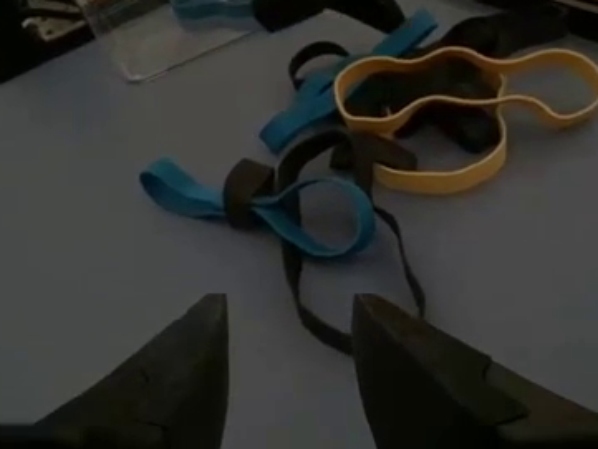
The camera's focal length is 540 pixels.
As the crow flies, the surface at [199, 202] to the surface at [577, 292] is 201 millimetres.
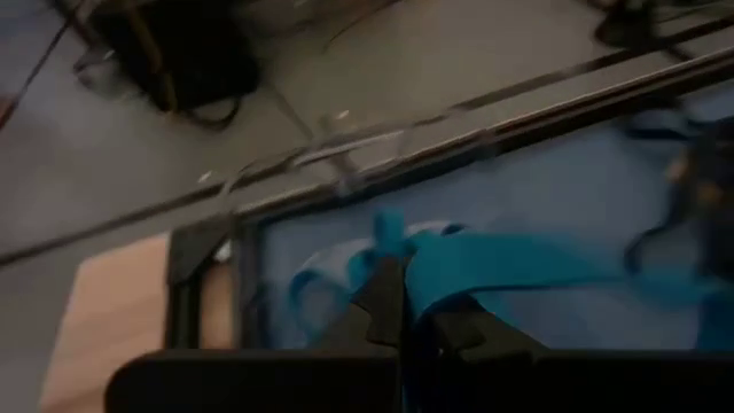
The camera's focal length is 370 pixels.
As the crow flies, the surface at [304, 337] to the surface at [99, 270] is 234 millimetres.
